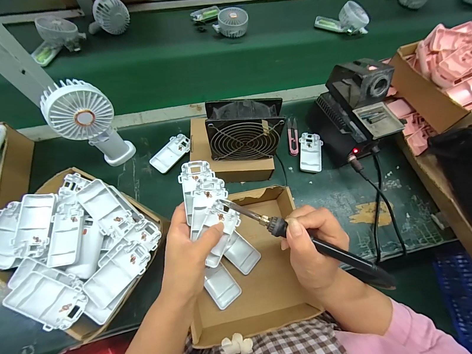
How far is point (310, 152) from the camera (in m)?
0.475
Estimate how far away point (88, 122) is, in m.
0.357
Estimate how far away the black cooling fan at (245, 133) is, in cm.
36.4
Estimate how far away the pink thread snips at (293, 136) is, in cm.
50.1
